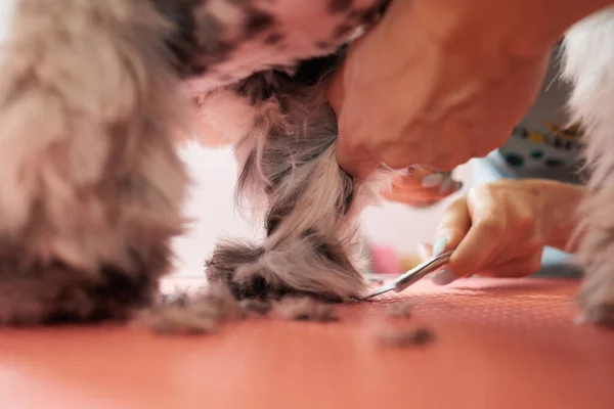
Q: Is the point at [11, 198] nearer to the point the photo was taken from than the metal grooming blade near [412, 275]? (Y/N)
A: Y.
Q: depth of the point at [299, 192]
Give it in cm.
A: 45.3 centimeters.
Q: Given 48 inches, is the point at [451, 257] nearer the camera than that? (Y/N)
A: Y.
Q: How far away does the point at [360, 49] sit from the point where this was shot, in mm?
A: 411 millimeters.
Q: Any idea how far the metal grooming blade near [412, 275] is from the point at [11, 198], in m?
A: 0.229 meters.
